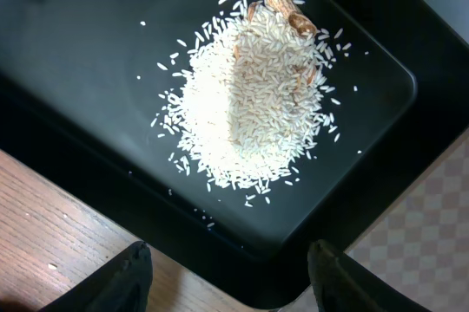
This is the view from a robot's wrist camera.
does the black tray at pixel (53,57) fall within 83 mm of gripper tips
Yes or no?
Answer: no
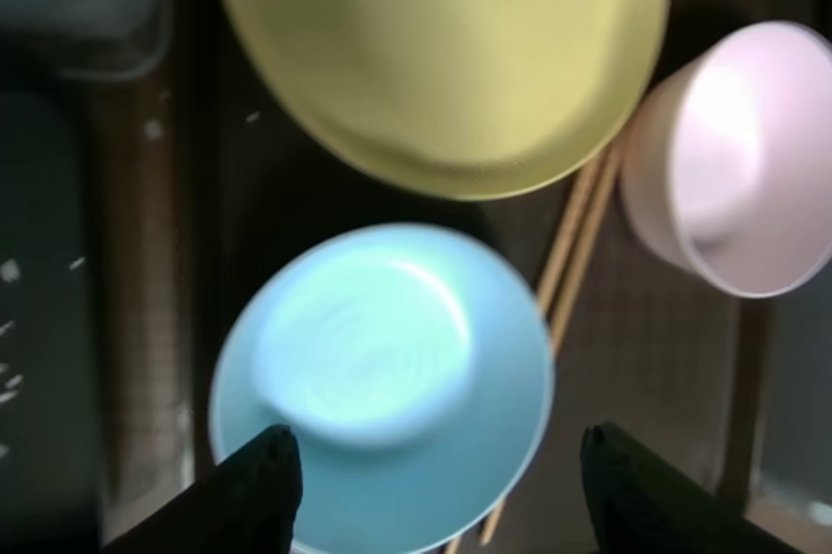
does the light blue bowl at pixel (386,354) fall within 60 mm of gripper tips
Yes or no?
Answer: no
